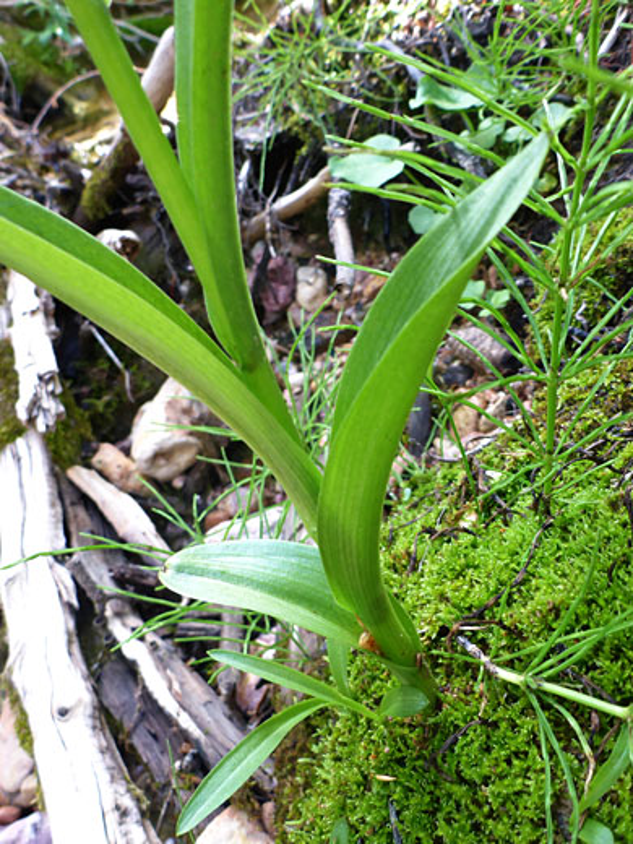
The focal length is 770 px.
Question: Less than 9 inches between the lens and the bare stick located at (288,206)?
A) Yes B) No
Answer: B) No

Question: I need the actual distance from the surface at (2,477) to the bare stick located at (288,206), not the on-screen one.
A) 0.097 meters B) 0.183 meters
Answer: B) 0.183 meters

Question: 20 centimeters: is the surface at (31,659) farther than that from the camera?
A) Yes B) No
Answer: A) Yes

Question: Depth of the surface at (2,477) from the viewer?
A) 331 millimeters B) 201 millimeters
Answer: A) 331 millimeters

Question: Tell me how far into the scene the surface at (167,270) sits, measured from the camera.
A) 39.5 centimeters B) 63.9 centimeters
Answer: A) 39.5 centimeters

